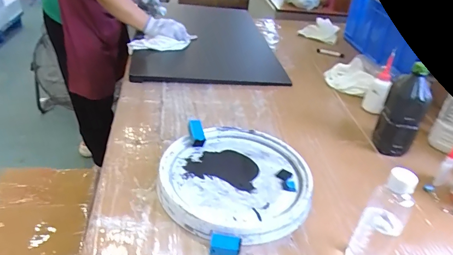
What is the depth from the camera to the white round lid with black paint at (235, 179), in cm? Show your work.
Opposite edges: (156, 186), (313, 186)
Actual size across the view ~ 31.0 cm
Size in the image = 313 - 156 = 157 px
Focal length ~ 350 px
Depth = focal length * actual size / size in the image = 350 * 31.0 / 157 = 69.1 cm
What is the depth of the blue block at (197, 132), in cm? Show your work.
Opposite edges: (193, 119), (200, 146)
Actual size across the view ~ 6.1 cm
Size in the image = sqrt((200 - 193)**2 + (146 - 119)**2) = 28 px
Depth = focal length * actual size / size in the image = 350 * 6.1 / 28 = 76.2 cm
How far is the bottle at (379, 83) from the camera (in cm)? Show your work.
Opposite edges: (393, 49), (370, 113)
Actual size across the view ~ 18.8 cm
Size in the image = sqrt((393 - 370)**2 + (113 - 49)**2) = 68 px
Depth = focal length * actual size / size in the image = 350 * 18.8 / 68 = 96.8 cm
